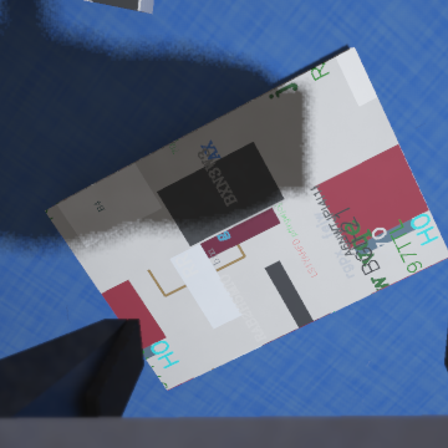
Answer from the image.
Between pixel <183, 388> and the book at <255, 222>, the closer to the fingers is the book at <255, 222>.
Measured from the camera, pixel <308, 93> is 33.1 cm away.
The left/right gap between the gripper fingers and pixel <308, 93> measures 0.8 cm right.
